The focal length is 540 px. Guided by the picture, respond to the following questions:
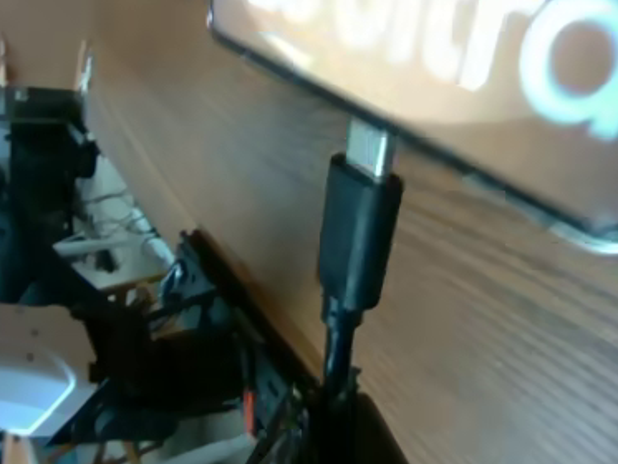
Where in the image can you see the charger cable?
[345,358]

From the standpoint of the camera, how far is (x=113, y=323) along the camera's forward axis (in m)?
0.367

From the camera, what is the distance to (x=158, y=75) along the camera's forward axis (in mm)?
623

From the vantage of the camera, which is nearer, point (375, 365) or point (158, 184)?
point (375, 365)

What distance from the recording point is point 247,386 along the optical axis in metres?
0.429

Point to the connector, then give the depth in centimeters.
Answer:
[360,224], 8.0 centimeters

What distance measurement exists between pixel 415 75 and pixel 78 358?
32.0 centimetres

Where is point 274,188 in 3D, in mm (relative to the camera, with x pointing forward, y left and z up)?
(447, 28, 36)

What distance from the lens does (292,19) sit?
0.070 m

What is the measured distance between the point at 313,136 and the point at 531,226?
0.613 ft

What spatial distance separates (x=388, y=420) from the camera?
354mm

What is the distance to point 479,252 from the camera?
288 millimetres

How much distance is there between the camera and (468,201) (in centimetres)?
29.1

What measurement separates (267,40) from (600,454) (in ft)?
0.836

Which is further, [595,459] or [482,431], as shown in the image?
[482,431]

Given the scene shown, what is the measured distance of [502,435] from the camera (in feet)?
0.932

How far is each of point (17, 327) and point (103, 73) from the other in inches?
22.10

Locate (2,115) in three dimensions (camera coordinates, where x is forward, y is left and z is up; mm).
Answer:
(3842, 2128, 816)
